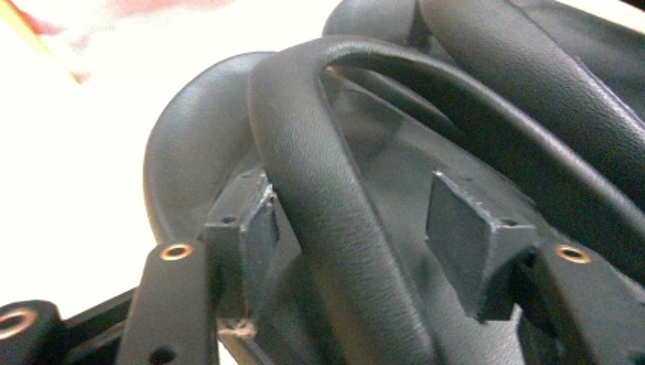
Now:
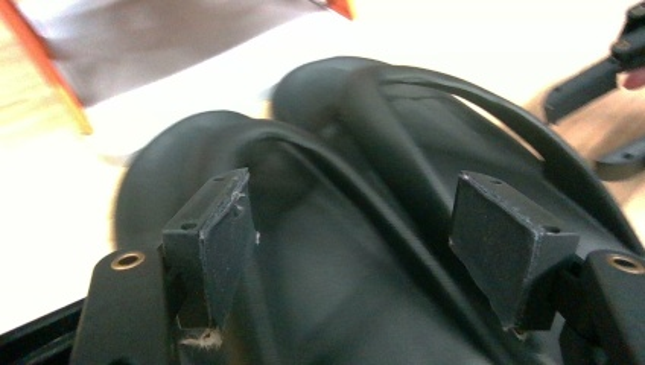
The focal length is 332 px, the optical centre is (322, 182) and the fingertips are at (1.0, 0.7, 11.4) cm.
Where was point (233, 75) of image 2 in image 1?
[253, 23]
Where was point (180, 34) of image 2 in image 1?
out of view
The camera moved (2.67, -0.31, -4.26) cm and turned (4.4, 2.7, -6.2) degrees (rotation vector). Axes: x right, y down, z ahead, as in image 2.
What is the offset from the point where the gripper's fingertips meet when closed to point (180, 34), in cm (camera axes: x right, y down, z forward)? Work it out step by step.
Same point in image 1: out of view, so can't triangulate
Depth ≈ 29.2 cm
Right of the camera ≈ -12.7 cm
Down from the camera ≈ -13.2 cm
From the fingertips = (right, down, depth) - fingertips = (-12.7, -13.2, 29.2) - (1.0, 0.7, 11.4) = (-13.7, -13.9, 17.8) cm
Between the fingers? no
